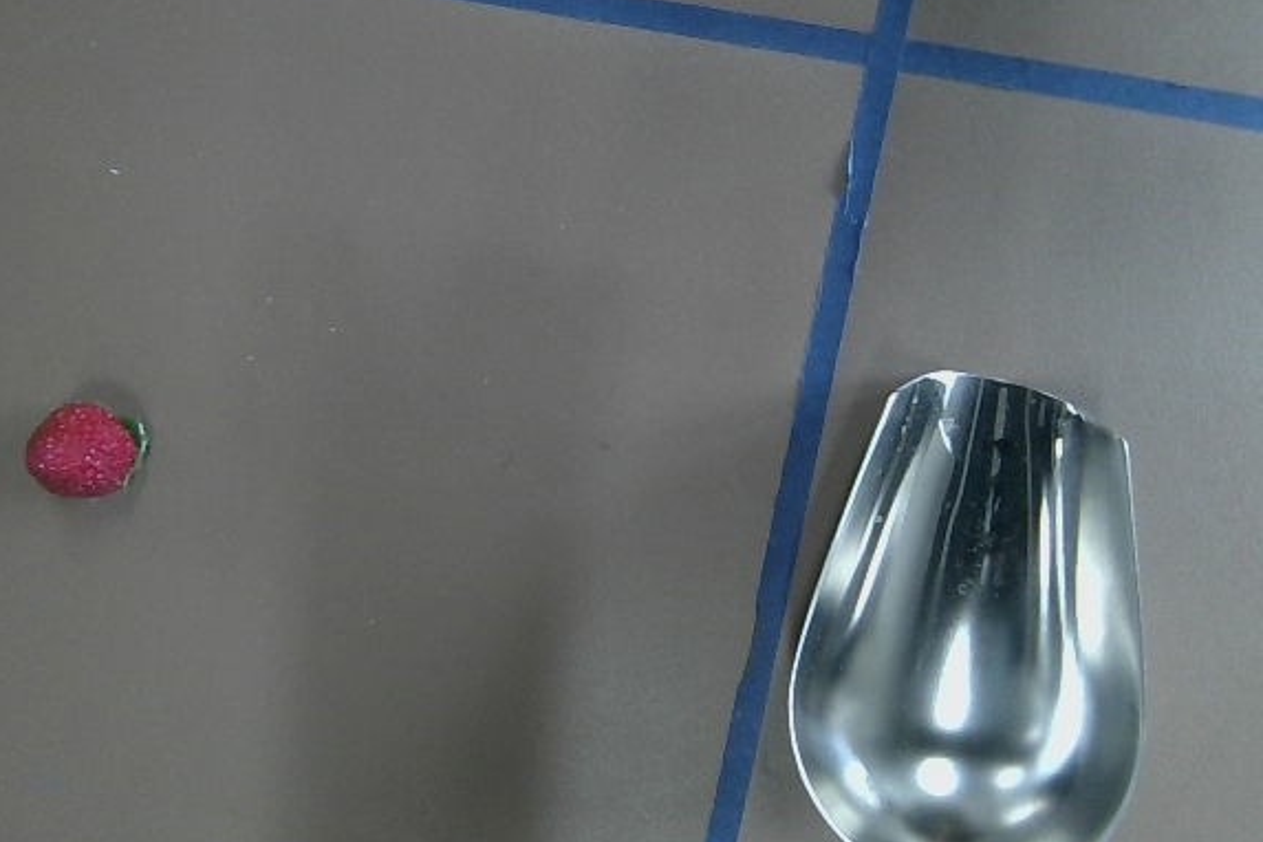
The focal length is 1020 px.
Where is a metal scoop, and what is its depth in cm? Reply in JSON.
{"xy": [966, 699], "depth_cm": 30.1}
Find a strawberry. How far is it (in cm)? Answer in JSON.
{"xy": [84, 450], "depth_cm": 31.7}
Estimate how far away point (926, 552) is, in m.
0.308
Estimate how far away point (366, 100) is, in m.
0.331
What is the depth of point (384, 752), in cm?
33.9
